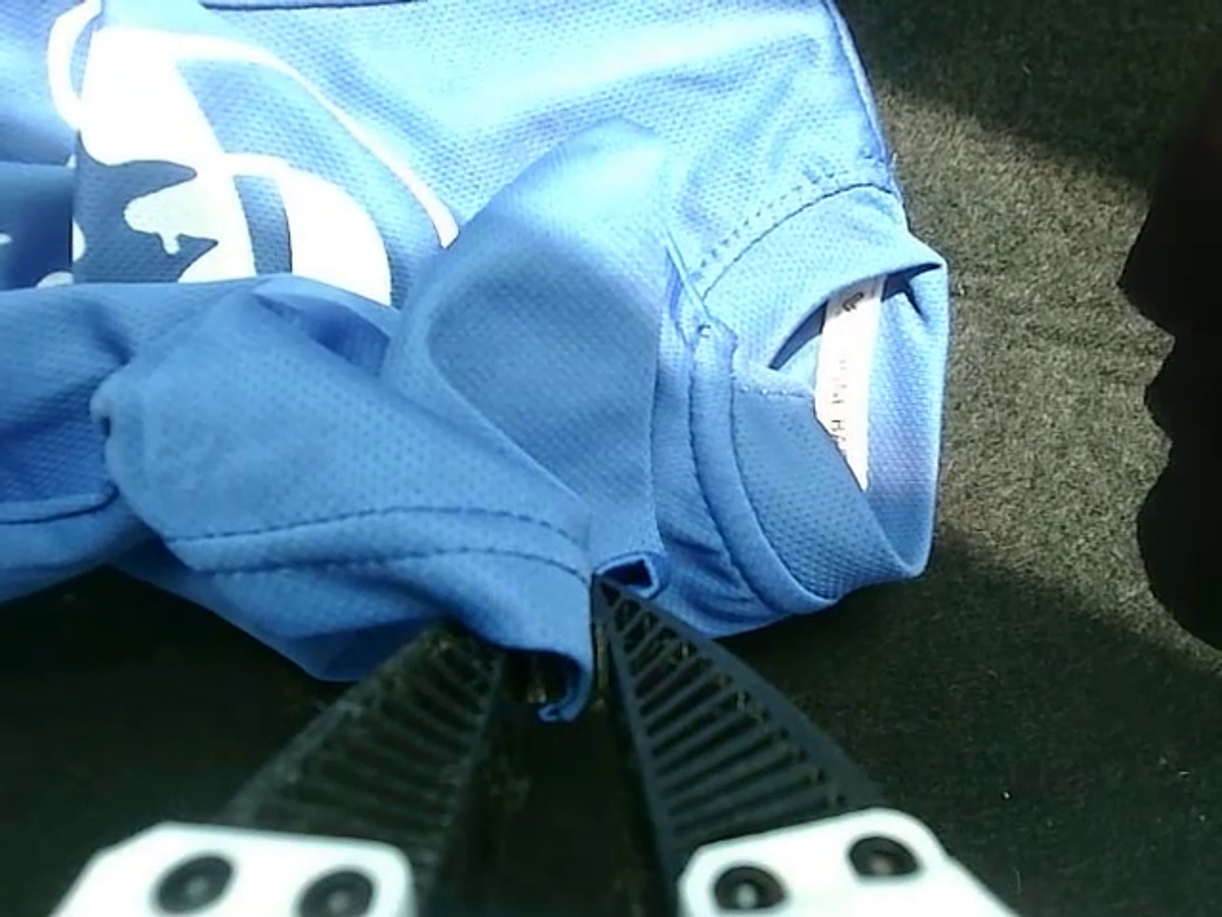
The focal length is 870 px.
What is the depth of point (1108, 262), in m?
0.191
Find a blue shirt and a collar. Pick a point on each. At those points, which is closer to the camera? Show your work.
Blue shirt: pixel (476, 363), depth ≈ 13.7 cm
Collar: pixel (842, 384), depth ≈ 16.0 cm
Depths: 13.7 < 16.0
Answer: blue shirt
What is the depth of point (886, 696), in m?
0.197
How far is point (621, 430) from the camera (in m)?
0.144
